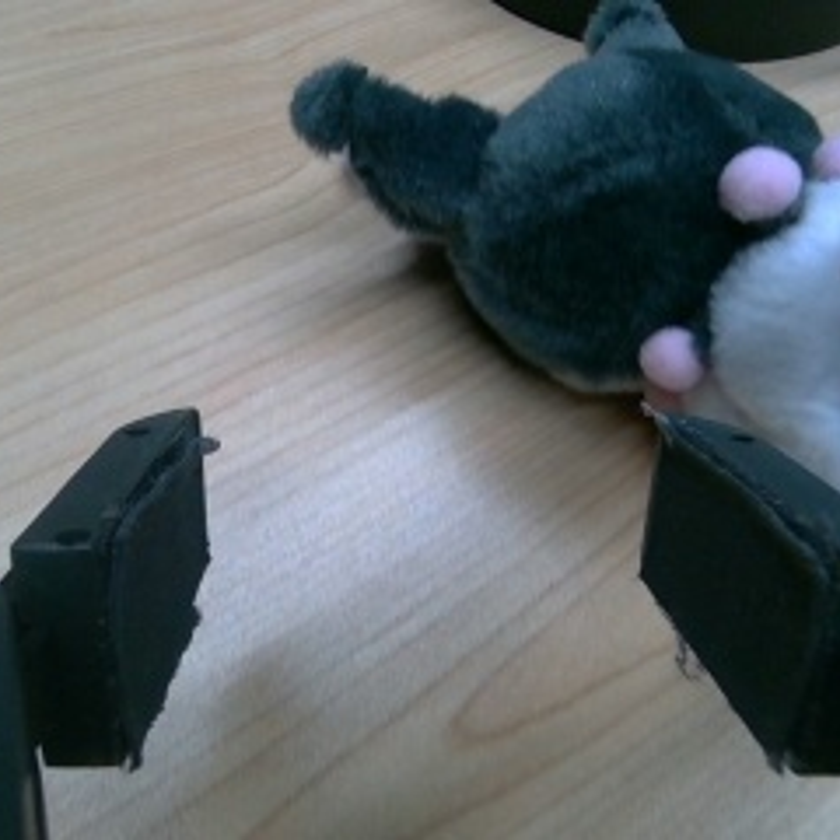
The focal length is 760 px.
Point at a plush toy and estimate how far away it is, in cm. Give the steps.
Pixel: (670, 236)
Edges: (611, 390), (788, 100)
Size in pixels = sqrt((788 - 611)**2 + (390 - 100)**2) = 340 px
Actual size ~ 5.7 cm
Distance = focal length * actual size / size in pixels = 760 * 5.7 / 340 = 12.7 cm
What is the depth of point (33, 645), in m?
0.068
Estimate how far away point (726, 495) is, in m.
0.081
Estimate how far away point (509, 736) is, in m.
0.119
